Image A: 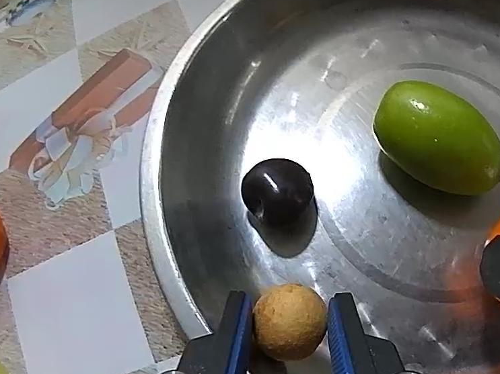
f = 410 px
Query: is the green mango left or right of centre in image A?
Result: right
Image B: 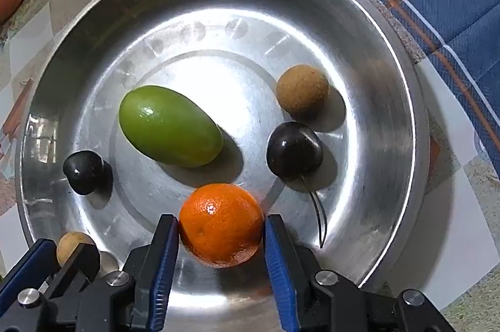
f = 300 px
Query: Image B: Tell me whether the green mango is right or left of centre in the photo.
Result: left
